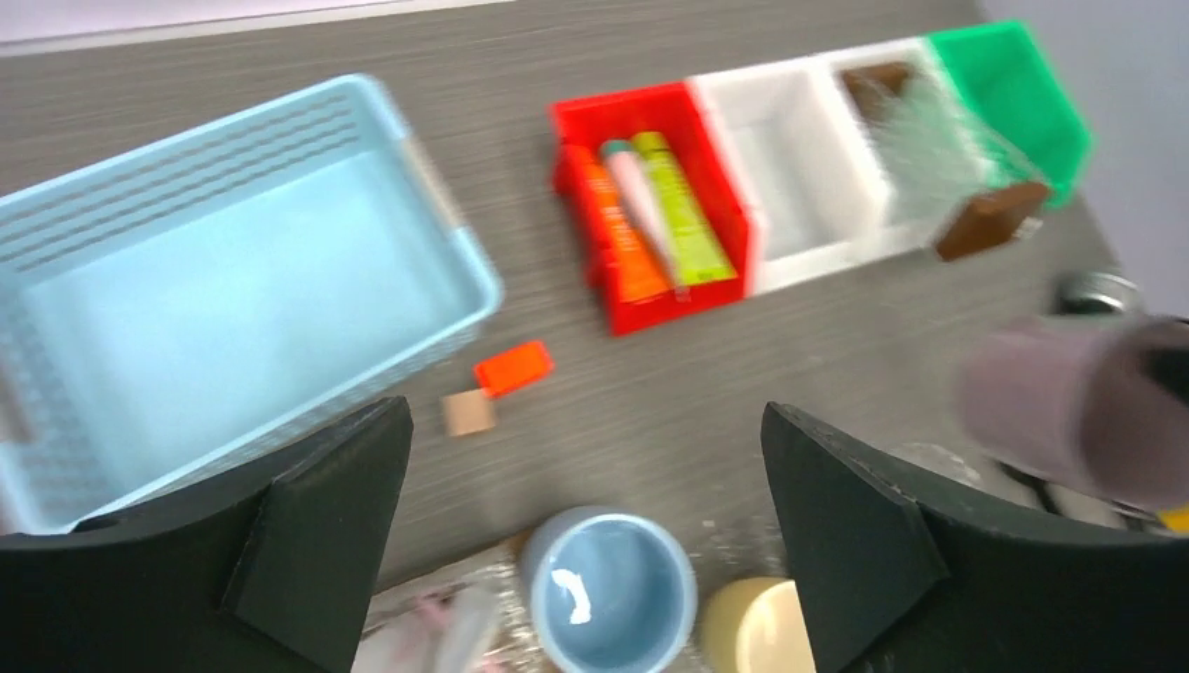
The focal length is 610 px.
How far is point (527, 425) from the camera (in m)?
0.469
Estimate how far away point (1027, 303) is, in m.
0.587
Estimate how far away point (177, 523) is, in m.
0.072
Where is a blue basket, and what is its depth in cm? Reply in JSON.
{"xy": [246, 269], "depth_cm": 46.2}
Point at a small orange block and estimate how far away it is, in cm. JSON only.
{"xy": [518, 368], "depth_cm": 45.5}
